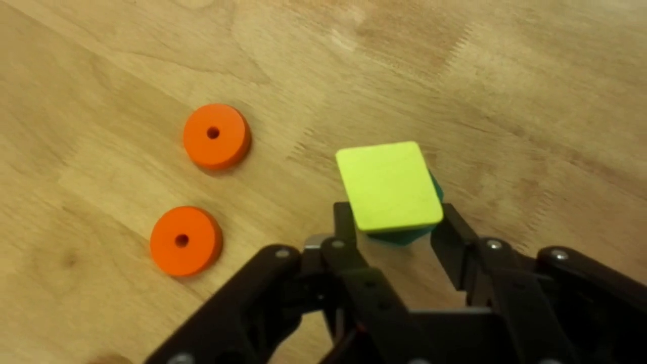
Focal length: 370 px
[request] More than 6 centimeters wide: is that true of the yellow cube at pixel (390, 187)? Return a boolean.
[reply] False
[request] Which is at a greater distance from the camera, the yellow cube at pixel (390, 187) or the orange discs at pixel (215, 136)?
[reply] The orange discs.
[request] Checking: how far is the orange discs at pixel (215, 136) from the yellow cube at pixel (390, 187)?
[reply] 11.2 centimeters.
